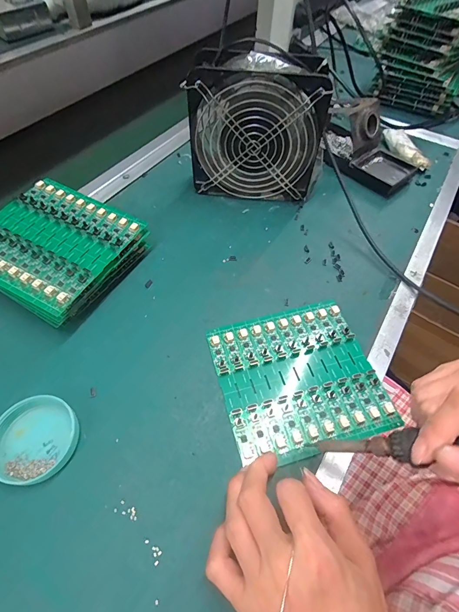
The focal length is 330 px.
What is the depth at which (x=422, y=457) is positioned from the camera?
18.9 cm

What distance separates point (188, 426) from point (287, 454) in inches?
3.31

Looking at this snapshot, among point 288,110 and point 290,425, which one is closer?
point 290,425

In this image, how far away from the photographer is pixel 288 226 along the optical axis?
0.423 m

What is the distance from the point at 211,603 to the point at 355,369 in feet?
0.681

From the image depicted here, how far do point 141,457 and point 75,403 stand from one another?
2.99 inches

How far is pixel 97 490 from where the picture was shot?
250 mm

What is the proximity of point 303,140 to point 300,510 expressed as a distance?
14.27 inches

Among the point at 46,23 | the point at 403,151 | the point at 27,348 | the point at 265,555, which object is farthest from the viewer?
the point at 46,23

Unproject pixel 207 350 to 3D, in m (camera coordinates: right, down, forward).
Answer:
(-0.021, 0.043, 0.320)

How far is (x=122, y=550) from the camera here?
230 mm

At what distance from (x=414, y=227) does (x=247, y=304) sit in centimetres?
25.0

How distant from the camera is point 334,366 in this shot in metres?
0.310

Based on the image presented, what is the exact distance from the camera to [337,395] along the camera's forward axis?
0.293 metres

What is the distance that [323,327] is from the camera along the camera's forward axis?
0.331 metres

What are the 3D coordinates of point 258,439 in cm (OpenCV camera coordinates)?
(2.4, 11.0, 27.3)

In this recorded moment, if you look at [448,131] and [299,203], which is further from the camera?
[448,131]

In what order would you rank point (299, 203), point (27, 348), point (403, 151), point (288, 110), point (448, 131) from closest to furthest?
point (27, 348), point (288, 110), point (299, 203), point (403, 151), point (448, 131)

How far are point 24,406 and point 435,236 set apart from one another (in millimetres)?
478

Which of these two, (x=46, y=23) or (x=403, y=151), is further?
(x=46, y=23)

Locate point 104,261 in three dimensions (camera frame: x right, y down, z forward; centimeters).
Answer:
(-12.3, -4.5, 32.8)

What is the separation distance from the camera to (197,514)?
0.804 feet

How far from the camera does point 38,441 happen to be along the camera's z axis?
26.9cm
